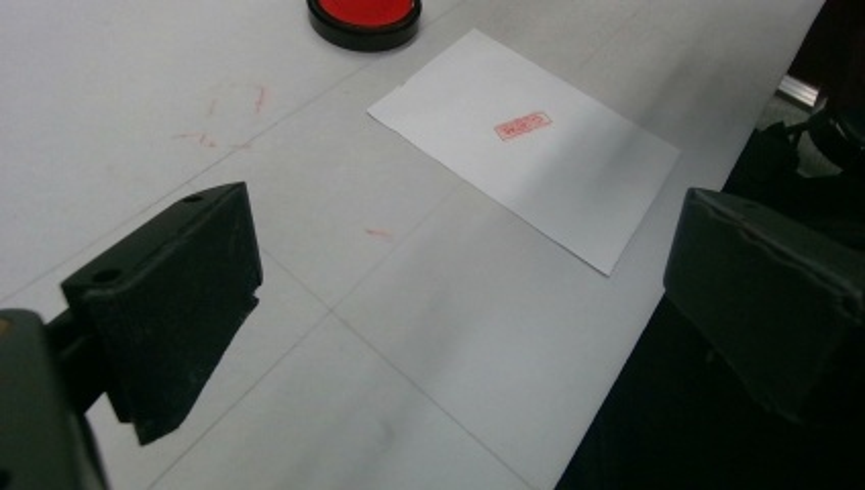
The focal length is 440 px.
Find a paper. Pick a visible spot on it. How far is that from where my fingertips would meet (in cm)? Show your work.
Where the fingertips would meet: pixel (452, 225), depth ≈ 10.8 cm
Paper: pixel (525, 143), depth ≈ 24.2 cm
Forward = object depth - fingertip depth = 24.2 - 10.8 = 13.4 cm
Right of the fingertips ≈ 4.6 cm
Down from the fingertips ≈ -5.1 cm
Straight-line distance = sqrt(forward^2 + right^2 + down^2) = sqrt(13.4^2 + 4.6^2 + (-5.1)^2) = 15.1 cm
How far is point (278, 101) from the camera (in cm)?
23.3
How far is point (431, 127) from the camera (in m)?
0.24
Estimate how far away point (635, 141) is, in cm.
25.5
